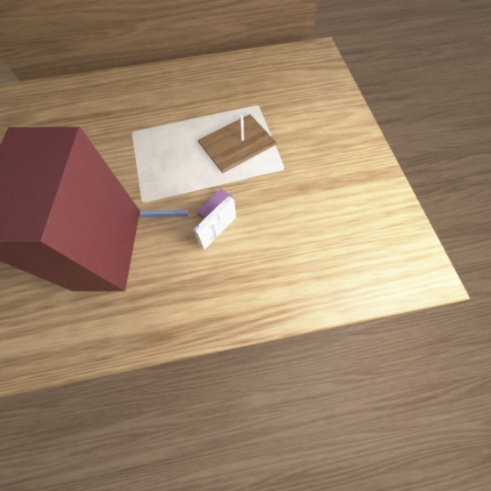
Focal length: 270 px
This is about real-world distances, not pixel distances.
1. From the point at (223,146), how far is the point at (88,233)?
14.2 inches
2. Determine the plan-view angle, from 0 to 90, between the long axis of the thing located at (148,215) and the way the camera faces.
88 degrees
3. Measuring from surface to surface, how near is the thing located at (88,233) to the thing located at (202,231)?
5.1 inches
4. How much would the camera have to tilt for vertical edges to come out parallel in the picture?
66 degrees
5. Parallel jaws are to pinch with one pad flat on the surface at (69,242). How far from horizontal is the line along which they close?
0 degrees
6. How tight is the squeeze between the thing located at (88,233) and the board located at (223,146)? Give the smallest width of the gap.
7.6 inches
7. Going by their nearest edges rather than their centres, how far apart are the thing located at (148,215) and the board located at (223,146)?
4.7 inches
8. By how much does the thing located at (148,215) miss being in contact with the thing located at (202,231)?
2.5 inches
